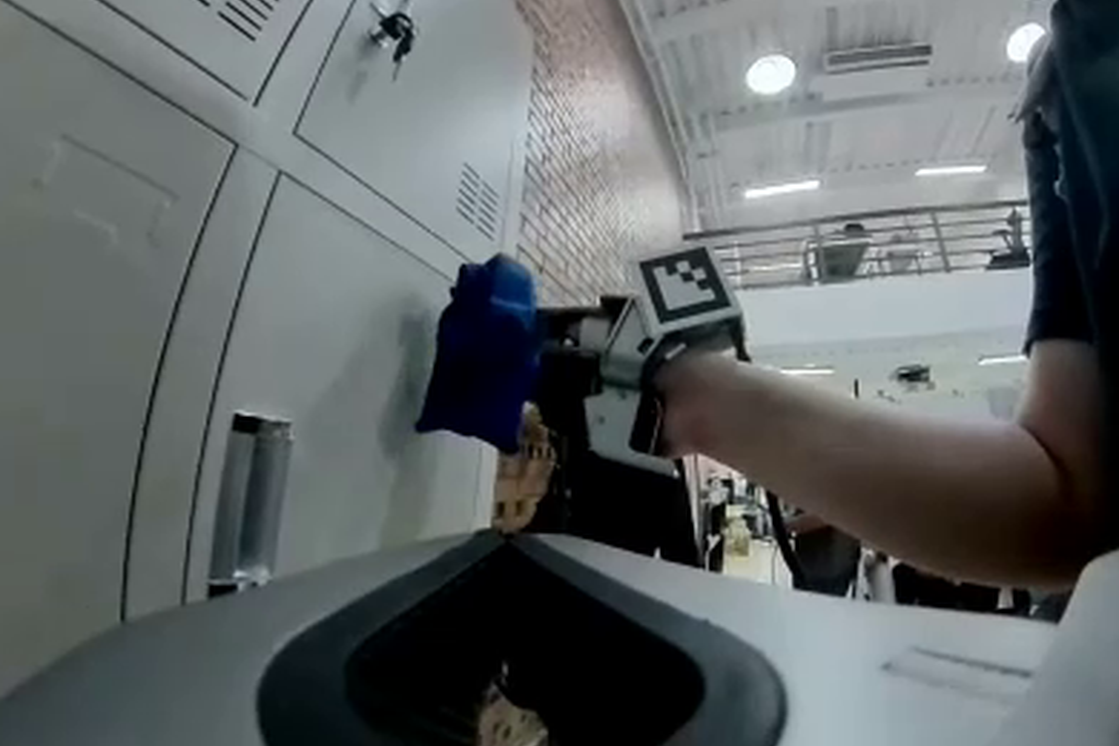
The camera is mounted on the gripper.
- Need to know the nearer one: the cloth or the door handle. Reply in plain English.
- Should be the door handle.
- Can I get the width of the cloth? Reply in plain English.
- About 8 centimeters.
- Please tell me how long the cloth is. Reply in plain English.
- It's 14 centimeters long.
